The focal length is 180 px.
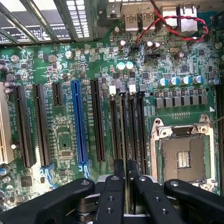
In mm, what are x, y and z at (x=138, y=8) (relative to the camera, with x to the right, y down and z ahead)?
(26, -101, 179)

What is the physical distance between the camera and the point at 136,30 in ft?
0.62

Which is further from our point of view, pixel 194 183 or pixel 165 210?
pixel 194 183

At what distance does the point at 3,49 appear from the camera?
19.7 centimetres

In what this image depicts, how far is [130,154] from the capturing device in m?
0.21

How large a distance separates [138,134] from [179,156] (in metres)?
0.06

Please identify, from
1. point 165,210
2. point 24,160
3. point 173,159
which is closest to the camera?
point 165,210

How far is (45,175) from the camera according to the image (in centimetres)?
19.2

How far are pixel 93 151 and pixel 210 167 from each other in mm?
142

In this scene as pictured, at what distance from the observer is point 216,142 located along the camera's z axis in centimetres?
22.0

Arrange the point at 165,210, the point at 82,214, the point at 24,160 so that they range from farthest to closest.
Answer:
1. the point at 24,160
2. the point at 82,214
3. the point at 165,210

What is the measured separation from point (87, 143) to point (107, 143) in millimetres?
23

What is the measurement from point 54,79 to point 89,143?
8.1 cm

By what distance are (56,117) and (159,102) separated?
4.63 inches

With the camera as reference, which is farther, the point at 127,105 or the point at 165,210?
the point at 127,105

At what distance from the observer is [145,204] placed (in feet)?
0.27

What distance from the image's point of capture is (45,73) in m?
0.20

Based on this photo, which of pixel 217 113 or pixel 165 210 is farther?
pixel 217 113

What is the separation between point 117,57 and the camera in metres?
0.21

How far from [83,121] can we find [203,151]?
146 millimetres

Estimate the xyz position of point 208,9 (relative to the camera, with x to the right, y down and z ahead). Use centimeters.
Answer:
(10.2, -10.8, 19.4)

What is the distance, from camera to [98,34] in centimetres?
20.4

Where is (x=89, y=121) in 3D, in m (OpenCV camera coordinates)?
(-0.026, 0.010, 0.208)
